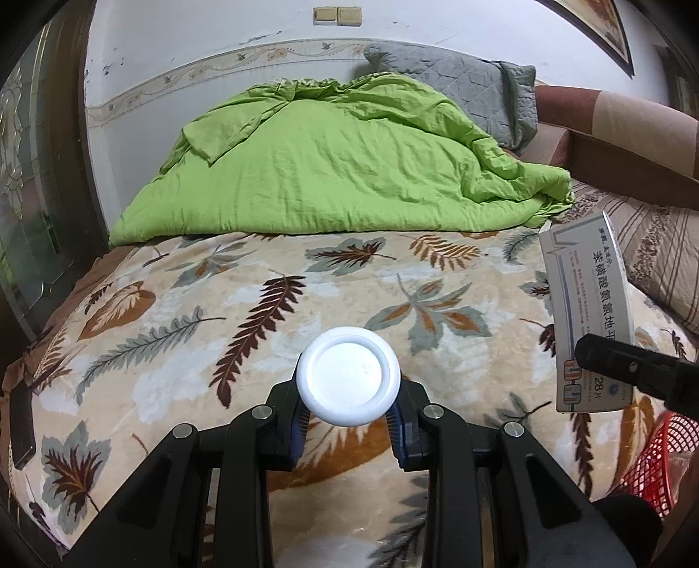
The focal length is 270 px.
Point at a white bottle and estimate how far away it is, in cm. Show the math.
Pixel: (348, 377)
Endpoints: (303, 402), (393, 351)
Span in the image = sqrt((393 - 303)**2 + (402 - 351)**2) = 103 px
True span ~ 2.9 cm
Depth = focal length * true span / span in the image = 270 * 2.9 / 103 = 7.6 cm
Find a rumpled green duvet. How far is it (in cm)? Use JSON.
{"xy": [332, 166], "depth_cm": 58.4}
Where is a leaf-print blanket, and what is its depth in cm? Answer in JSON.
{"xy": [245, 306], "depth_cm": 33.8}
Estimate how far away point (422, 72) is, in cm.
63.1
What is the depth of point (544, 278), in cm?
39.8
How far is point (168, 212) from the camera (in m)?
0.498
